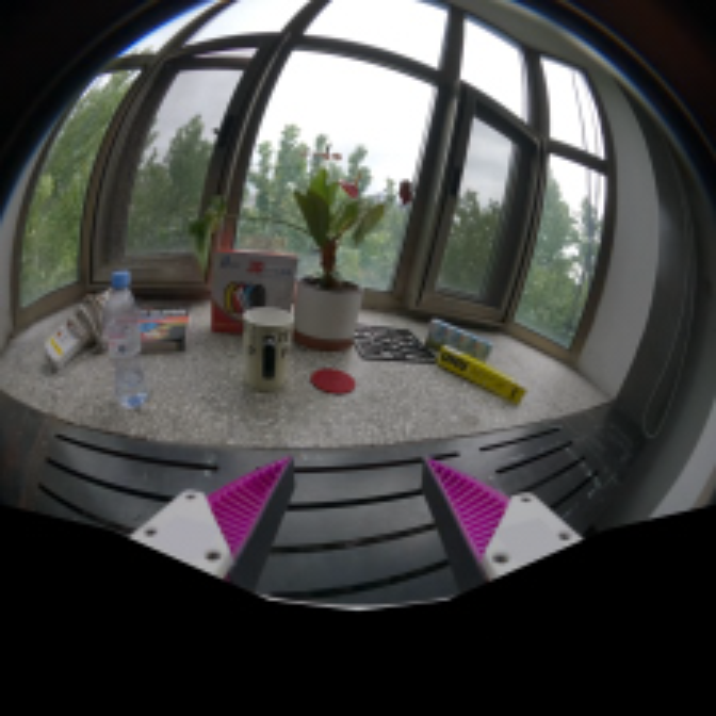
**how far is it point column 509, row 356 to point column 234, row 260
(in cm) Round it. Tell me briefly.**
The estimated distance from point column 234, row 260 to point column 509, row 356 is 92 cm.

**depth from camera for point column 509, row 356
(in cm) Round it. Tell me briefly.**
In this image, the depth of point column 509, row 356 is roughly 91 cm.

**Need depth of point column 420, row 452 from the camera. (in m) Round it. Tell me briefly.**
The camera sees point column 420, row 452 at a depth of 0.40 m.

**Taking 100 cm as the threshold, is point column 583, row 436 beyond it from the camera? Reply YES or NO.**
NO

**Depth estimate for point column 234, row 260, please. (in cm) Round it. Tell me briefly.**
Measured from the camera, point column 234, row 260 is 55 cm away.

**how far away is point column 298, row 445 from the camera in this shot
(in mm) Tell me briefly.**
Point column 298, row 445 has a depth from the camera of 369 mm.

